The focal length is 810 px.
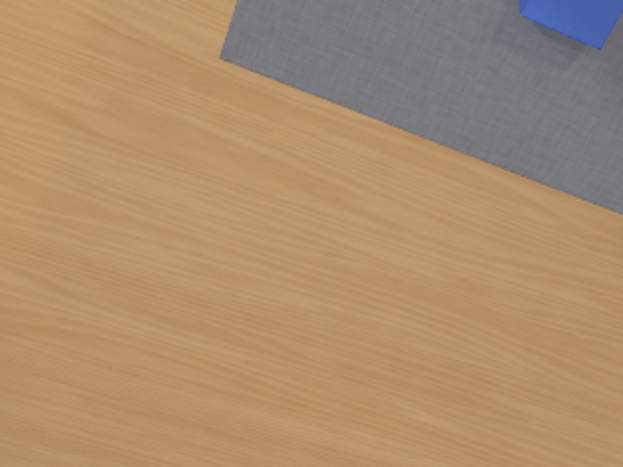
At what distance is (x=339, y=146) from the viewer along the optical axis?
44.21 inches

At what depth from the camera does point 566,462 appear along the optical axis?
1.434 metres

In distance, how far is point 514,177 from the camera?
1.106 meters

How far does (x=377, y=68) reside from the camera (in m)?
0.366

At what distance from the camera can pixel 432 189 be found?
3.740ft

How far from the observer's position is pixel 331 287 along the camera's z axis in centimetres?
127.5

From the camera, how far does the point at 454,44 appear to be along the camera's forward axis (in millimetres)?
352
